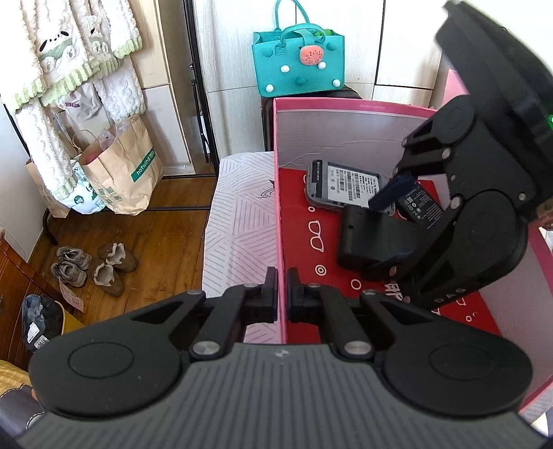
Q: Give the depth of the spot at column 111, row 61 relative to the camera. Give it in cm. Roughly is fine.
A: 63 centimeters.
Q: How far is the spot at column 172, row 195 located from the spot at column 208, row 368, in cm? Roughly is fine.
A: 128 centimeters.
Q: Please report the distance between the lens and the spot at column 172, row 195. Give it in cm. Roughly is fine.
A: 121 centimeters.
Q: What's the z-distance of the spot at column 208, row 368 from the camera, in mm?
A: 52 millimeters.
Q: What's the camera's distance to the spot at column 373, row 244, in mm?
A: 200 millimeters.
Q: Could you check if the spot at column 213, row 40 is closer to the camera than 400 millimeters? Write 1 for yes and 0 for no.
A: 0
